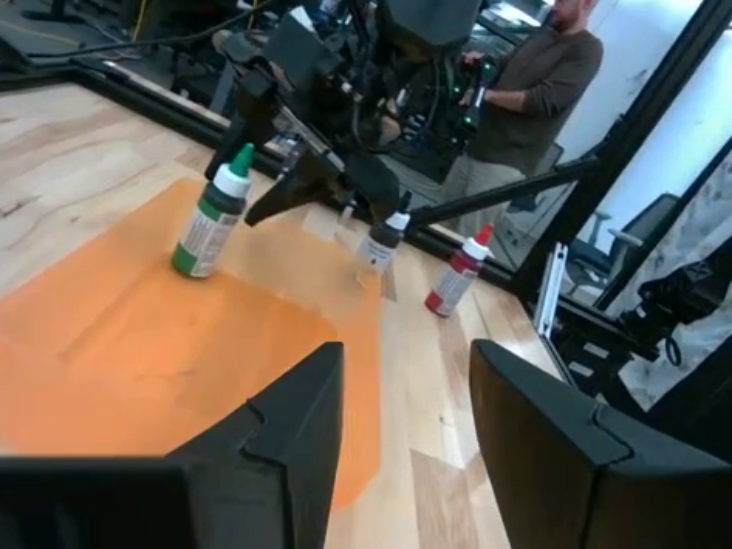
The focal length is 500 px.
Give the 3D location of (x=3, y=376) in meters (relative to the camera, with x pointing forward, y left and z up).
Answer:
(0.219, 0.160, -0.045)

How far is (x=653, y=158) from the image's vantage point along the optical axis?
11.265ft

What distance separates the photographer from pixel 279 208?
0.390 metres

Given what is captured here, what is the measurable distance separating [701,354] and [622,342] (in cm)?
189.7

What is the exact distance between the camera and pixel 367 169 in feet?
1.231

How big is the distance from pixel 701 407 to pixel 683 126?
6.737 ft

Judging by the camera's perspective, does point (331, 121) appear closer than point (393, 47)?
No

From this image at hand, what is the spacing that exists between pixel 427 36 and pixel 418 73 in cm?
3.6

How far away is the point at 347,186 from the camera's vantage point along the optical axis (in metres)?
0.367

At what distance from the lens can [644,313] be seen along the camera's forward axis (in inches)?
33.68

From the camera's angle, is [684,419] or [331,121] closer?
[331,121]

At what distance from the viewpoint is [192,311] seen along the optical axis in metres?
0.396

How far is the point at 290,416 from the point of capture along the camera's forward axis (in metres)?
0.071

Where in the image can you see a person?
(548, 73)

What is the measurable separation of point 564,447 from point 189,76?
3.157 m

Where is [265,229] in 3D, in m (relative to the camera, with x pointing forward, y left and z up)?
(0.454, 0.091, 0.041)

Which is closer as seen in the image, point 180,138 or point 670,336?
point 180,138

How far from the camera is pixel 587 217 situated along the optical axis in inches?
31.25
